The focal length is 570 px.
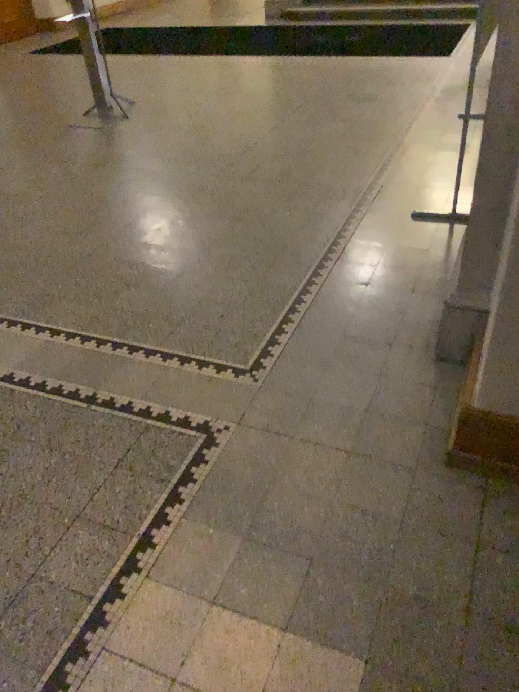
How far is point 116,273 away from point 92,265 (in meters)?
0.18

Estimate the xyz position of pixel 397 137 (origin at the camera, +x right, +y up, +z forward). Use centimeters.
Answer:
(103, 148, 423)

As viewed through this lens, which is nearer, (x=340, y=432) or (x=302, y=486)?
(x=302, y=486)

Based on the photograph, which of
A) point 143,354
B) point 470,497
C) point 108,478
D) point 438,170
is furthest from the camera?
point 438,170

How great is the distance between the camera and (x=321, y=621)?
140cm

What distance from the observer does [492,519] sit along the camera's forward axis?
5.27 feet

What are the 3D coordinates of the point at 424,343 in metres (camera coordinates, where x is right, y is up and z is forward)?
(0.65, -0.02, 2.25)

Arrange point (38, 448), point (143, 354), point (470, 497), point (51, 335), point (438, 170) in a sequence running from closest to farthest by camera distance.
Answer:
point (470, 497) → point (38, 448) → point (143, 354) → point (51, 335) → point (438, 170)

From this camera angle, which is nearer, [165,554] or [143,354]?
[165,554]

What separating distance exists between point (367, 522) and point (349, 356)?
2.47 feet

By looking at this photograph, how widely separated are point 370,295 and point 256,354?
64 cm

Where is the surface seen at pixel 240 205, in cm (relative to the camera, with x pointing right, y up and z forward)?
(-11, 81, 346)

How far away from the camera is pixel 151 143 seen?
4.62 m

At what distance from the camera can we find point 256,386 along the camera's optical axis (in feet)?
6.95

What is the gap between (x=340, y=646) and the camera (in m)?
1.35

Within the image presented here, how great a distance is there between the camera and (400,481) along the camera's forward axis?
1.73m

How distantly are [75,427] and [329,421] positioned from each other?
90cm

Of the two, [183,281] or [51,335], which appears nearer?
[51,335]

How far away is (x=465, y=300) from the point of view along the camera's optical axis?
1975mm

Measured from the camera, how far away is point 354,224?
3.15 metres

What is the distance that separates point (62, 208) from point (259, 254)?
1495 mm

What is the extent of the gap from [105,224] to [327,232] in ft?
4.32

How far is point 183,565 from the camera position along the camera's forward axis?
1.55m
